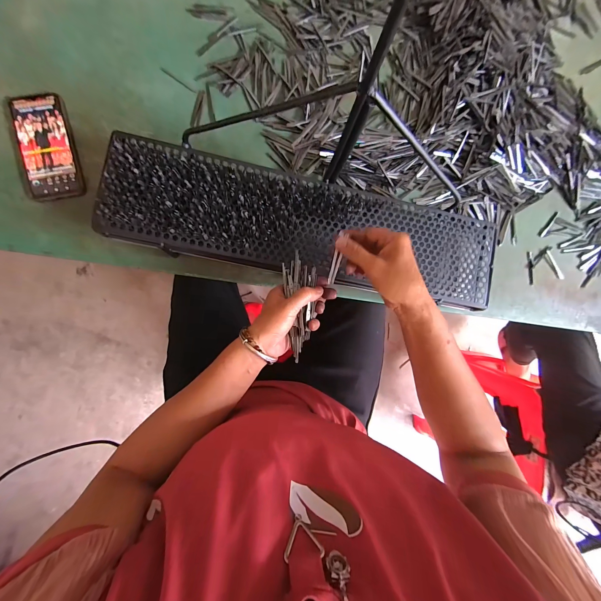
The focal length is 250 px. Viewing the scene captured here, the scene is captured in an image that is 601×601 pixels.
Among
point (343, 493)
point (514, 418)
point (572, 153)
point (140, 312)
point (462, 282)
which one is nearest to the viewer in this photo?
point (343, 493)

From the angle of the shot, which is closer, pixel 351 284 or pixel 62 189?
pixel 351 284

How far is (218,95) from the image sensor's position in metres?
0.440

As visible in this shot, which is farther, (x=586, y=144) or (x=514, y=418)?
(x=514, y=418)

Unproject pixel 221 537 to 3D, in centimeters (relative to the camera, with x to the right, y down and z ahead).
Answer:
(-5.6, 16.8, 18.0)

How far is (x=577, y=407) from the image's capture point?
574 millimetres

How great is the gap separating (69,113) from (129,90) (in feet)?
0.332

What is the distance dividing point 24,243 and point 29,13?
367 mm

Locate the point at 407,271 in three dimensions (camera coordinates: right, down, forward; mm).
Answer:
(119, -33, 284)

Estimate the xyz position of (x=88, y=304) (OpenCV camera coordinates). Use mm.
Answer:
(-808, 14, 969)

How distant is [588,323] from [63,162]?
3.336 feet

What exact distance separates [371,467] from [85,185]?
1.857 ft

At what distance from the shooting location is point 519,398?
0.760 metres

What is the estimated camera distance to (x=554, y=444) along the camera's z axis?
2.082 ft

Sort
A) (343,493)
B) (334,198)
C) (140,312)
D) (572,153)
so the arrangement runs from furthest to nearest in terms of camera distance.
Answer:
(140,312)
(572,153)
(334,198)
(343,493)

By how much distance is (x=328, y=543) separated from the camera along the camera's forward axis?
0.200 metres

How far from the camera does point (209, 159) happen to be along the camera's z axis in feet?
1.209

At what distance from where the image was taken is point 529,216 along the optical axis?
0.509 metres

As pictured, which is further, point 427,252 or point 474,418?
point 427,252

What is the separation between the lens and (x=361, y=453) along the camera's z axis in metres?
0.264

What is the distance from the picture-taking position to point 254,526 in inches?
7.59

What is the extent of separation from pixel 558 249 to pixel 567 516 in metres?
0.704

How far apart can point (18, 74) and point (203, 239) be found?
1.348 ft
